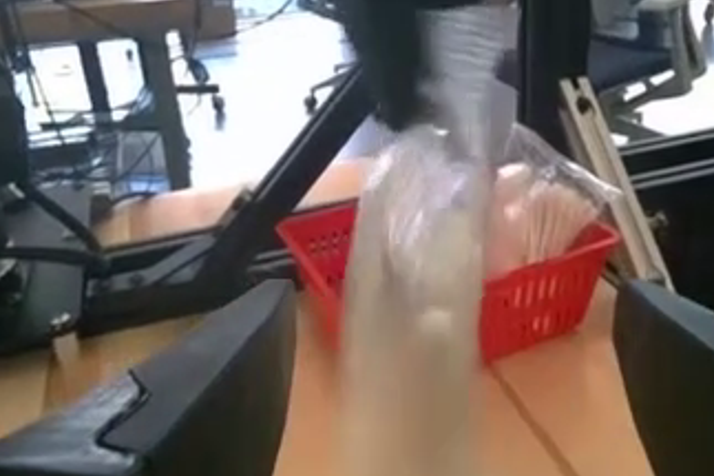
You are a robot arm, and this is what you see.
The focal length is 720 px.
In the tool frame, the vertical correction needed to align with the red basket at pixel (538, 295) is 119 millimeters down.
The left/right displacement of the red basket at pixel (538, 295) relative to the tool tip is 57 millimeters right.
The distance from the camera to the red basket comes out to 361 millimeters.
